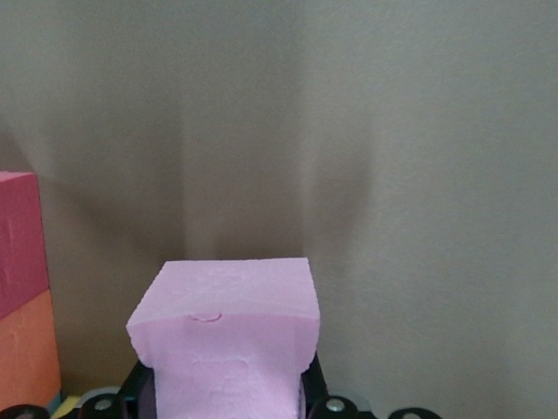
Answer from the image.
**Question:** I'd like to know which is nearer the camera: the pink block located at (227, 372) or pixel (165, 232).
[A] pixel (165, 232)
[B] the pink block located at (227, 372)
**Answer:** [B] the pink block located at (227, 372)

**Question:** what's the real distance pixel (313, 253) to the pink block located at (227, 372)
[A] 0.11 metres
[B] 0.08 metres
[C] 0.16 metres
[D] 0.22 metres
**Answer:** [B] 0.08 metres

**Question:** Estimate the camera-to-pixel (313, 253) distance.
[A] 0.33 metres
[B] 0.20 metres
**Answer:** [B] 0.20 metres

